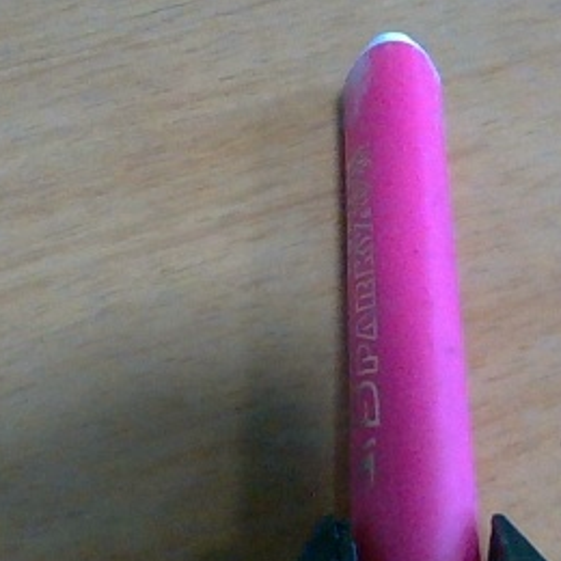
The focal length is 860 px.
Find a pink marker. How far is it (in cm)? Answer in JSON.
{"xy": [415, 505], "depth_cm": 9.4}
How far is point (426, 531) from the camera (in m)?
0.093
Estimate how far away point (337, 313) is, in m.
0.124
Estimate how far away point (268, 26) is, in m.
0.152
